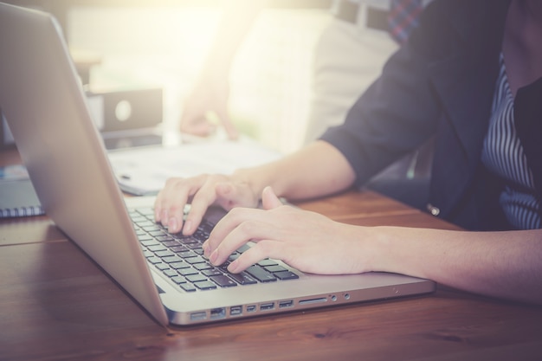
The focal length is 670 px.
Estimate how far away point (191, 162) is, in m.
1.33
